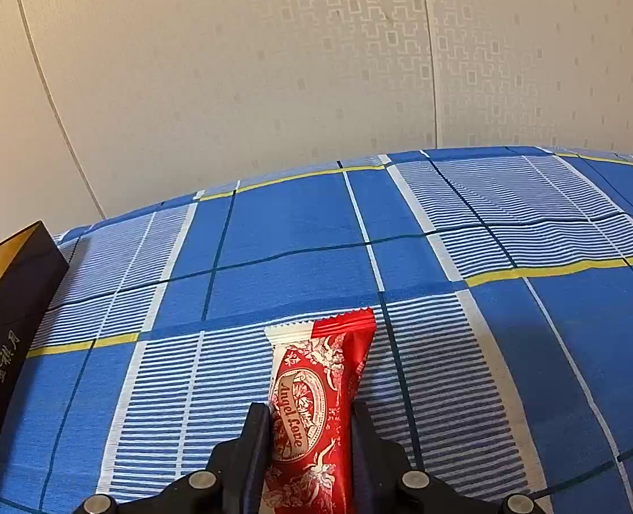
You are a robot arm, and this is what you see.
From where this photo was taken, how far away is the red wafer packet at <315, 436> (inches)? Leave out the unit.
3.9
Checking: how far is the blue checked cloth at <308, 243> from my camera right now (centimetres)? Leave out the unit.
21.8
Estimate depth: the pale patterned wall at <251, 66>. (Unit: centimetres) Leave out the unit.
29.6
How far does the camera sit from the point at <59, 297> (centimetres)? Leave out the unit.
23.2
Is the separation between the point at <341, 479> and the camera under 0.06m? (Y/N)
N
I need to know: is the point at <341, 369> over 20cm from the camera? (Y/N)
N
